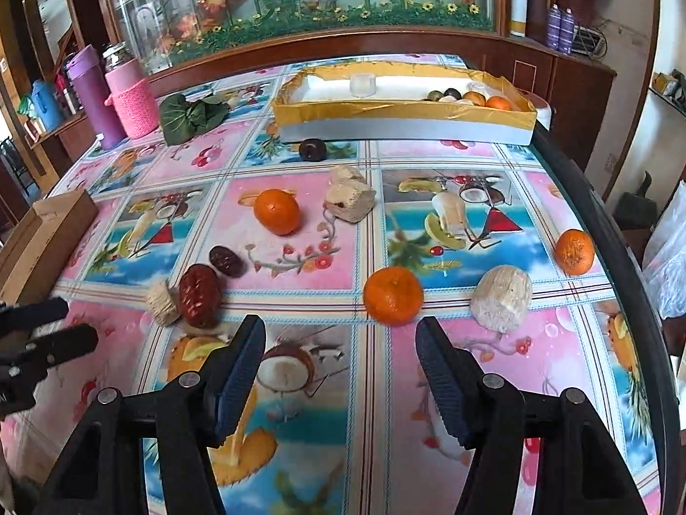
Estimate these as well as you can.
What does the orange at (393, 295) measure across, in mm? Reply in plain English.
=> To fit around the orange at (393, 295), the fingers should spread 34 mm.
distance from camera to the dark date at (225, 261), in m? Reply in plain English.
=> In this image, the depth of the dark date at (225, 261) is roughly 0.192 m.
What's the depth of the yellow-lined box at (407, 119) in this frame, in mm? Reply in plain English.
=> The distance from the camera to the yellow-lined box at (407, 119) is 279 mm.
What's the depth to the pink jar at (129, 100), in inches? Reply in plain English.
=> From the lens, the pink jar at (129, 100) is about 15.1 in away.
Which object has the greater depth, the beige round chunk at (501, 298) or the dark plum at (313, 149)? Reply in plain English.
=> Of the beige round chunk at (501, 298) and the dark plum at (313, 149), the camera is farther from the dark plum.
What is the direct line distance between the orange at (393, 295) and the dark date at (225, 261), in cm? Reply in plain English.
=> The distance separating the orange at (393, 295) and the dark date at (225, 261) is roughly 11.3 cm.
